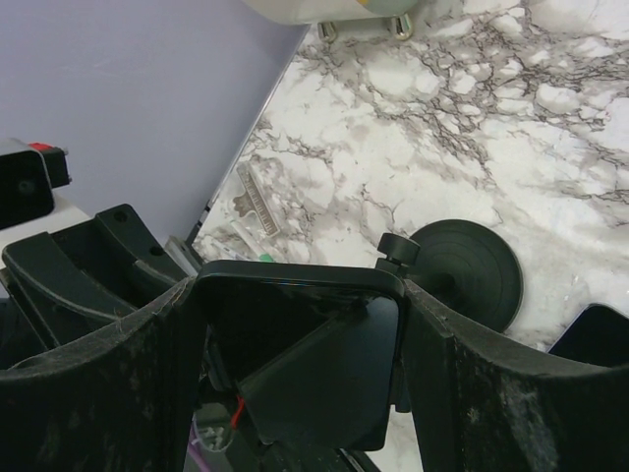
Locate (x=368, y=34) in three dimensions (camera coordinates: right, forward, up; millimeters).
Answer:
(65, 495, 264)

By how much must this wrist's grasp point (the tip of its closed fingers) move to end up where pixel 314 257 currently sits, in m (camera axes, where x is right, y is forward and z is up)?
(0.002, 0.314, -0.002)

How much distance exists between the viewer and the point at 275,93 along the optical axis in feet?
1.933

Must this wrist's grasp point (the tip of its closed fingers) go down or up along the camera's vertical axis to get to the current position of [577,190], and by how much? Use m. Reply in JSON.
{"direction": "up", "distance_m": 0.059}

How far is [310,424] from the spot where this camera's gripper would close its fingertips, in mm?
57

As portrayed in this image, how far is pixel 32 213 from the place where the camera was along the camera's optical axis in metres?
0.216

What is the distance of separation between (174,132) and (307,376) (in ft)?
1.775

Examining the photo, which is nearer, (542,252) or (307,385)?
(307,385)

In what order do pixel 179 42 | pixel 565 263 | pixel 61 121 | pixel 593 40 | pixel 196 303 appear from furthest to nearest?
pixel 179 42
pixel 61 121
pixel 593 40
pixel 565 263
pixel 196 303

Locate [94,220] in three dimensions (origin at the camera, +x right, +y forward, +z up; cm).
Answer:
(-12.8, 21.9, 1.0)

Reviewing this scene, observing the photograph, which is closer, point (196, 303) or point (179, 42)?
point (196, 303)

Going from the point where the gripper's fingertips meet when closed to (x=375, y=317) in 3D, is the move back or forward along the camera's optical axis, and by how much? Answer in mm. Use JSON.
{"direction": "back", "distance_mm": 26}

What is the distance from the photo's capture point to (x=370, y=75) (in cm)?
47.7

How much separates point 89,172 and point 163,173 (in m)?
0.104

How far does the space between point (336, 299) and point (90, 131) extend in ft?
1.766

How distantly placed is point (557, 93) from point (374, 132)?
184mm

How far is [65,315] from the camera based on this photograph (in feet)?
0.604

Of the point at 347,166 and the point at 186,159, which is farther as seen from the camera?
the point at 186,159

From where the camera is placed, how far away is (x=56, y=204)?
0.230 m

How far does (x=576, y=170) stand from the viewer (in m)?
0.310

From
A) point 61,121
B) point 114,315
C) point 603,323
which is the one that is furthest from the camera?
point 61,121

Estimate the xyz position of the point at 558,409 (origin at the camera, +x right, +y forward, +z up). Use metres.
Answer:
(0.031, 0.049, -0.022)

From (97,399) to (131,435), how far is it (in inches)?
0.70

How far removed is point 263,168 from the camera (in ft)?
1.845

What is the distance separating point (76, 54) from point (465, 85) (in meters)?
0.465

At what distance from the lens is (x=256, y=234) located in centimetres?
52.1

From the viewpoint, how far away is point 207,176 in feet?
2.164
